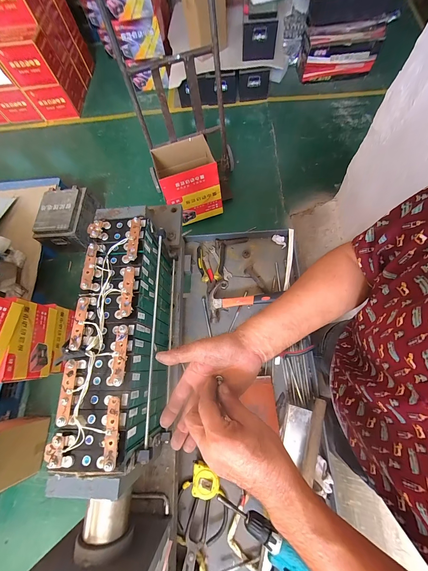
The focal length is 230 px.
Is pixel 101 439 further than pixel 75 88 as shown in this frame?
No

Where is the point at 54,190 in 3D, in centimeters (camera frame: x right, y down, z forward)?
(-104.7, -62.2, 150.5)

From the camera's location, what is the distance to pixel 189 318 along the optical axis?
2.457ft

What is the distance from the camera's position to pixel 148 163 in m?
1.786

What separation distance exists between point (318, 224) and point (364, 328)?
1376 millimetres

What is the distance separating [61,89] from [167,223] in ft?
6.310

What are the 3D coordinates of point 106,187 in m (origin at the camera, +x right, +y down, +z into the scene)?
(-0.855, -0.784, 1.827)

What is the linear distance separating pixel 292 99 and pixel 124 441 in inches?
112.44

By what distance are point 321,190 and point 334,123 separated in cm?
86.0

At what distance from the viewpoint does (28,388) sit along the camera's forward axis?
4.591ft

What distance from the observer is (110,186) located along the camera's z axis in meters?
1.806

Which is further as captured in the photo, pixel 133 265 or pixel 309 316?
pixel 133 265

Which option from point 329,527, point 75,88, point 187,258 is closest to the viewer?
point 329,527

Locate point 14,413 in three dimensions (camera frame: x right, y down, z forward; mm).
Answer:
(-1198, 770, 1375)

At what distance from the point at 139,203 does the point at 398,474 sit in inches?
79.62

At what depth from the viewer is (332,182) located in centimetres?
178.3

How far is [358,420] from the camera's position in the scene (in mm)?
313

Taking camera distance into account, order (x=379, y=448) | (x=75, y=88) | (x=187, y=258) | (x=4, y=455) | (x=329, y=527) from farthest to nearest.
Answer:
(x=75, y=88), (x=4, y=455), (x=187, y=258), (x=379, y=448), (x=329, y=527)

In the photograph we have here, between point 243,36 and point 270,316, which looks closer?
point 270,316

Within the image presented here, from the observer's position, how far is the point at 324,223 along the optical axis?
148.3 cm

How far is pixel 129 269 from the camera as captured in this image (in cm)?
48.1

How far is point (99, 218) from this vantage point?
548mm

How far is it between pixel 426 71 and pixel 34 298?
86.80 inches
